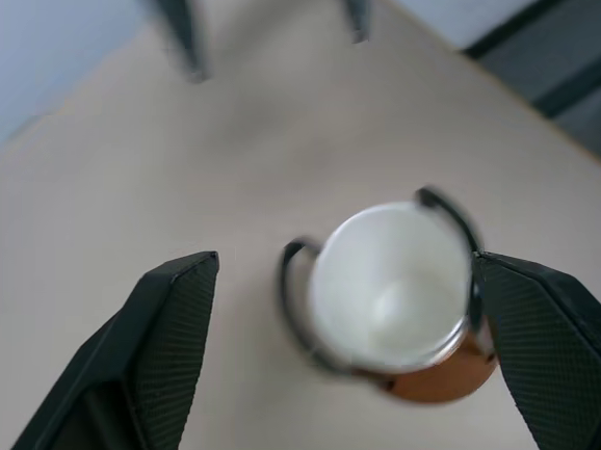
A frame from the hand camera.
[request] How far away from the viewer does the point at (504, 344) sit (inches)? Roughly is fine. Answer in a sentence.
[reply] Relative to the camera, the point at (504, 344) sits at a depth of 3 inches.
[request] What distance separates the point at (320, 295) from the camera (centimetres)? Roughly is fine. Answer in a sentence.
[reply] The point at (320, 295) sits 20 centimetres from the camera.
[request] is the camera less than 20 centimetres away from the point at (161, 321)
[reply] yes
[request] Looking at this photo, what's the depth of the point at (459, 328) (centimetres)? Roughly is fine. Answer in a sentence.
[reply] The estimated depth of the point at (459, 328) from the camera is 17 centimetres.
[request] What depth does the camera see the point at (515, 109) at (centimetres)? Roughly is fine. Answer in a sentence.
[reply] In this image, the depth of the point at (515, 109) is roughly 31 centimetres.
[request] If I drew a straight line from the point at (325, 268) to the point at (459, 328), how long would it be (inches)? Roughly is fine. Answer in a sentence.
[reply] The straight-line distance between the point at (325, 268) and the point at (459, 328) is 3 inches.
